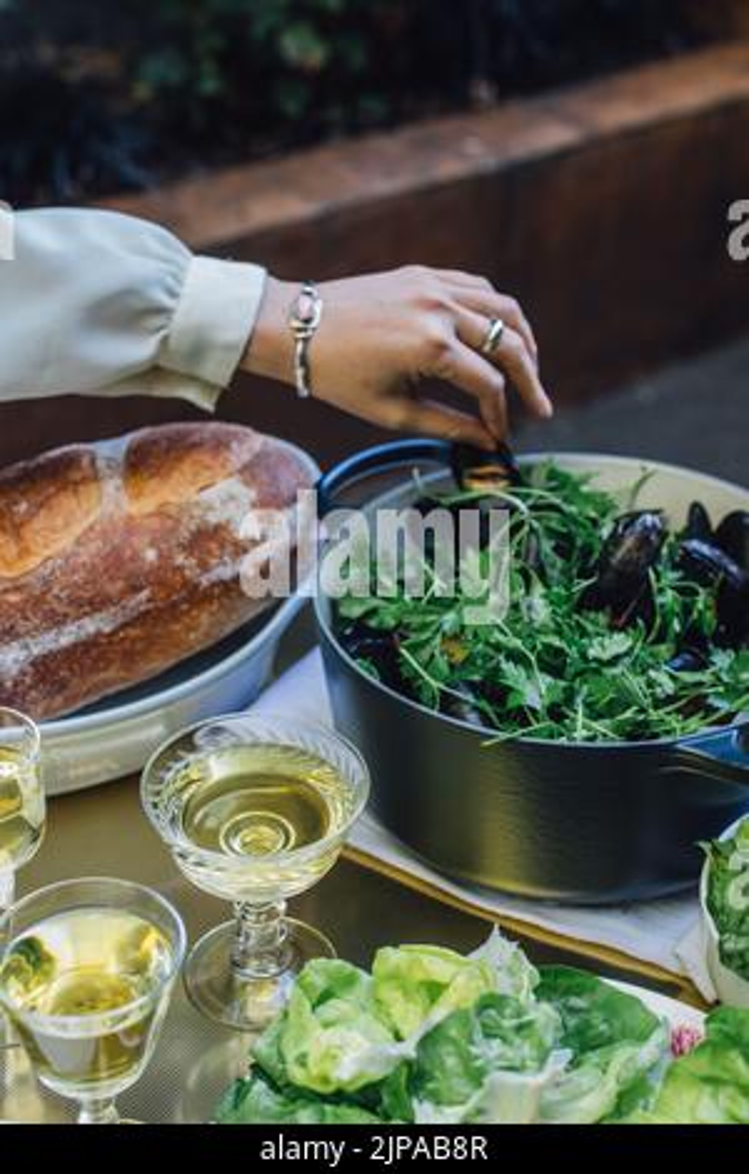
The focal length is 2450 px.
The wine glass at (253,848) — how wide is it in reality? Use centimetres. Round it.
8cm.

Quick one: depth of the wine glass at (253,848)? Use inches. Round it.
42in.

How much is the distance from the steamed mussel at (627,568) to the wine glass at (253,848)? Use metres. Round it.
0.22m.

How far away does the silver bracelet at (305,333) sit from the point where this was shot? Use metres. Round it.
1.26m.

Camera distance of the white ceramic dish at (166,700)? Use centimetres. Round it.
118cm.

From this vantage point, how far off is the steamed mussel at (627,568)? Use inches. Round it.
45in.

